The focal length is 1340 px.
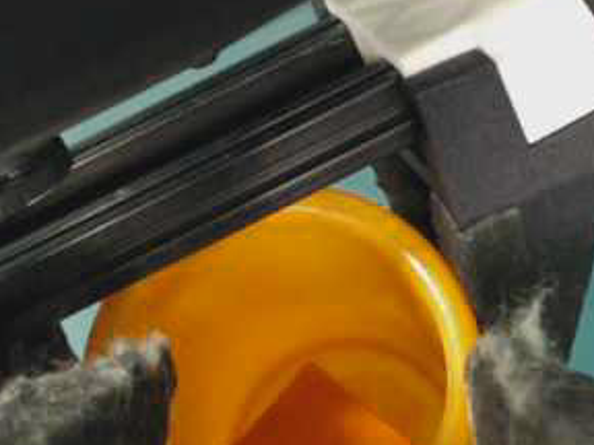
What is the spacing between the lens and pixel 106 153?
0.134 metres

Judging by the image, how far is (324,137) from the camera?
0.130 metres

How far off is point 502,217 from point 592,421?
27 millimetres

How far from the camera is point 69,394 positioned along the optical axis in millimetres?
127

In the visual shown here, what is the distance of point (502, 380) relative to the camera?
13.1 centimetres

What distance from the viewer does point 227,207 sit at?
0.427 feet

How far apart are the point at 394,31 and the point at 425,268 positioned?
26 mm

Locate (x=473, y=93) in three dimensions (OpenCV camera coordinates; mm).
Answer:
(17, -12, 126)

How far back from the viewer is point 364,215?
0.144 m

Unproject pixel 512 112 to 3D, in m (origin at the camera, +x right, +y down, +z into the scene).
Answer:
(0.020, -0.010, 0.128)

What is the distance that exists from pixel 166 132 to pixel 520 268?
0.039 metres

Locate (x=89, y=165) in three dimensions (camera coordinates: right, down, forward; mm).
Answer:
(-20, -6, 134)

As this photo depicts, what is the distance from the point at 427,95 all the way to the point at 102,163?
0.108ft

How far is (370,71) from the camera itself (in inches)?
5.14

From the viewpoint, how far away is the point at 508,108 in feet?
0.419

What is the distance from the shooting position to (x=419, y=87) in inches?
4.96
